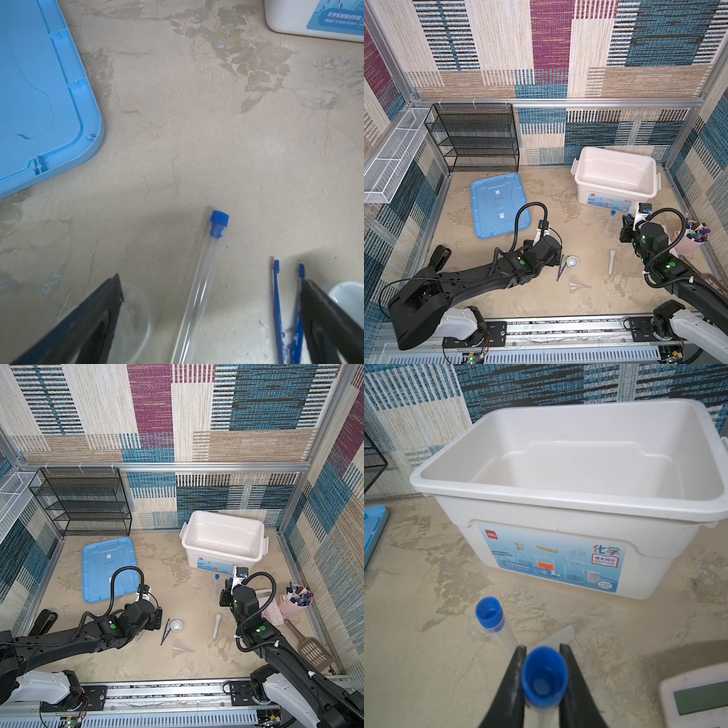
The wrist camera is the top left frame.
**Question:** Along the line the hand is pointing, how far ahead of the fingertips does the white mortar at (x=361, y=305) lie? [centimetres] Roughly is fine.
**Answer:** 3 centimetres

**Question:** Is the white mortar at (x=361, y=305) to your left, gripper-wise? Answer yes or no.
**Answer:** No

